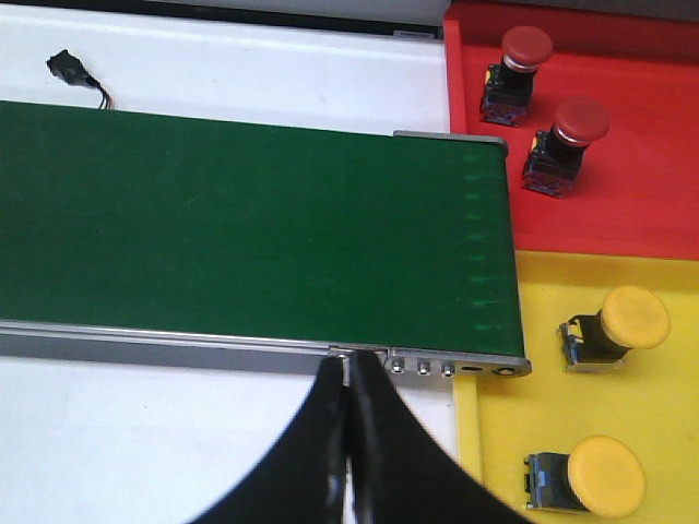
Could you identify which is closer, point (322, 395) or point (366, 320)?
point (322, 395)

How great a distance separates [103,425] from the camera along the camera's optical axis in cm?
33.4

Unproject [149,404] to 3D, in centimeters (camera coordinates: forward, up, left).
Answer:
(34.1, -9.8, 12.4)

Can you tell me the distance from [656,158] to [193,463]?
42.9 centimetres

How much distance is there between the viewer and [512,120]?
45.7 cm

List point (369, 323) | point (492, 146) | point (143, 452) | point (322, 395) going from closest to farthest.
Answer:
1. point (322, 395)
2. point (369, 323)
3. point (143, 452)
4. point (492, 146)

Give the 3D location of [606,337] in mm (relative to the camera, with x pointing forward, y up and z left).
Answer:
(319, -52, -154)

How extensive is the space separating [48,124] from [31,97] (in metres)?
0.13

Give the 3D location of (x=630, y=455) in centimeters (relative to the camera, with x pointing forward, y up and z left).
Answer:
(27.1, -10.3, -14.2)

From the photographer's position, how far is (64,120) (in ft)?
1.16

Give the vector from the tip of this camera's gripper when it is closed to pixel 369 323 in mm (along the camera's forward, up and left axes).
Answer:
(188, -10, -10)

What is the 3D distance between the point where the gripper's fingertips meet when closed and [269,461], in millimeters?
44

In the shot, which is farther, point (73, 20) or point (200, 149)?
point (73, 20)

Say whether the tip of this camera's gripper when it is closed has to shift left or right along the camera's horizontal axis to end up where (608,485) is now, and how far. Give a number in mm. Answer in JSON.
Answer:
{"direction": "right", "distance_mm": 124}

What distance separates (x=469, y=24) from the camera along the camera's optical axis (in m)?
0.49

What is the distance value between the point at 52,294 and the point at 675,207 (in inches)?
17.69

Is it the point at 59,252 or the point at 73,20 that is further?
the point at 73,20

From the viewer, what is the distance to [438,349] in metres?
0.30

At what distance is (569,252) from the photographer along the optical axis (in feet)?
1.23

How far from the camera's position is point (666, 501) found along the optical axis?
13.02 inches

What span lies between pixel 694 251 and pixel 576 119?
12.6 centimetres

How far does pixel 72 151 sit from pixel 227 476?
0.736 feet

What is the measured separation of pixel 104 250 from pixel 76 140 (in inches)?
3.31

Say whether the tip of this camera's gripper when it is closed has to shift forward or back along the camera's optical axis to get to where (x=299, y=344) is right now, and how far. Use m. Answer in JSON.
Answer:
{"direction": "forward", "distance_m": 0.180}

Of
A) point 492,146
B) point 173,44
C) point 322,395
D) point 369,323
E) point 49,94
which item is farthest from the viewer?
point 173,44

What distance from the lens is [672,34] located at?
477 mm

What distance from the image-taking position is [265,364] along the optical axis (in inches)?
13.01
